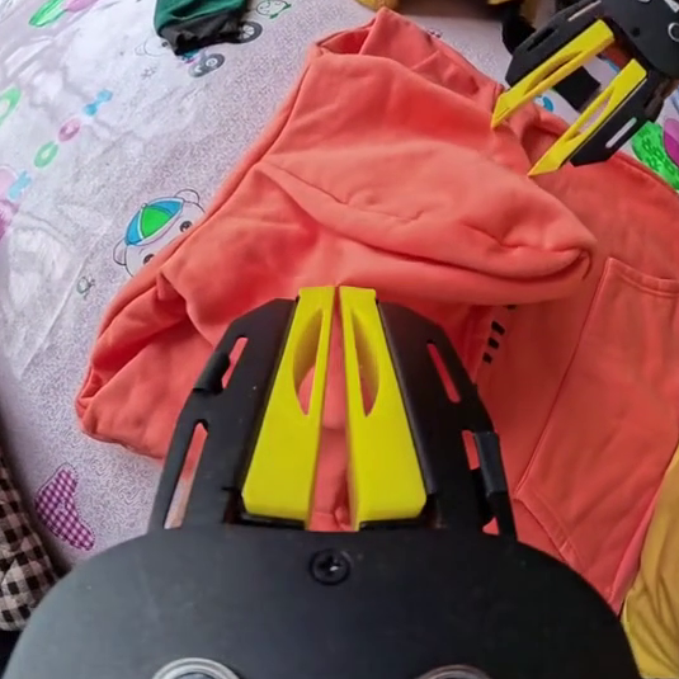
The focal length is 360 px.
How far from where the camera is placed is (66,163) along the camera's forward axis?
33.2cm

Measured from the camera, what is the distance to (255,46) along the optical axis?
14.12 inches

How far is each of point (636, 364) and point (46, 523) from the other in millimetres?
666

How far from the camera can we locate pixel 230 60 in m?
0.35

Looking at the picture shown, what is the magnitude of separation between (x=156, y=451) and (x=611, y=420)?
16.80 inches

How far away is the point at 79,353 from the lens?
1.004 feet

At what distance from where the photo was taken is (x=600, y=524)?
29.3 centimetres

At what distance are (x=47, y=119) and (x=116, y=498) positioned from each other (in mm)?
509

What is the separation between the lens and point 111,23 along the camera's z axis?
361 mm

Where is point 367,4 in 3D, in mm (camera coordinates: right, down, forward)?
(49, -476, 369)

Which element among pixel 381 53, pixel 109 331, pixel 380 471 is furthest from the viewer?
pixel 381 53

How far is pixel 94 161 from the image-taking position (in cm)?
33.4

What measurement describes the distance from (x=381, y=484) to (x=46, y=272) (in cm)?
43.0

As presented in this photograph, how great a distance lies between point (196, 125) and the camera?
0.34 metres

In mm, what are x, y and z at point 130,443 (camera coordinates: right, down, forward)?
(-166, 88, 253)

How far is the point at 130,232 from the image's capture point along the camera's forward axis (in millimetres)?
325

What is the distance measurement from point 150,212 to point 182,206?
3.7 cm

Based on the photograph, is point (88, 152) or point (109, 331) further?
point (88, 152)

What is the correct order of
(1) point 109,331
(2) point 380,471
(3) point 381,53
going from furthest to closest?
(3) point 381,53 → (1) point 109,331 → (2) point 380,471

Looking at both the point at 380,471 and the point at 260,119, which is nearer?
the point at 380,471

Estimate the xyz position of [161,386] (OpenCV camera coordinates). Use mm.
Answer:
(-144, 41, 269)

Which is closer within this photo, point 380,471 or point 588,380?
point 380,471

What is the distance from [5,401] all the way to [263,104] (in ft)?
1.51
